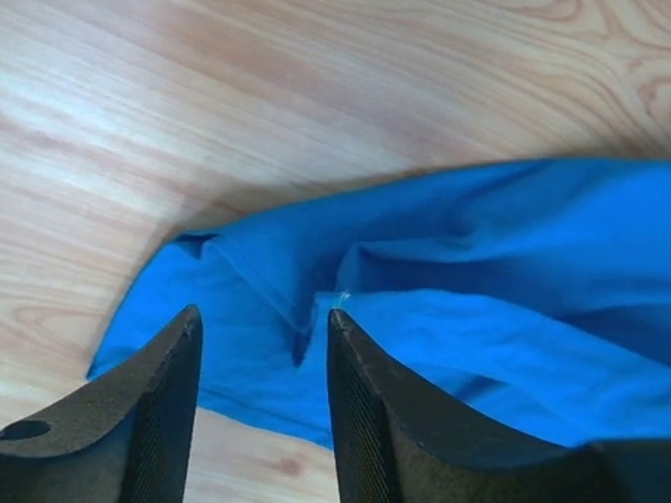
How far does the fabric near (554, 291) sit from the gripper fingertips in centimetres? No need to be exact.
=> 17 cm
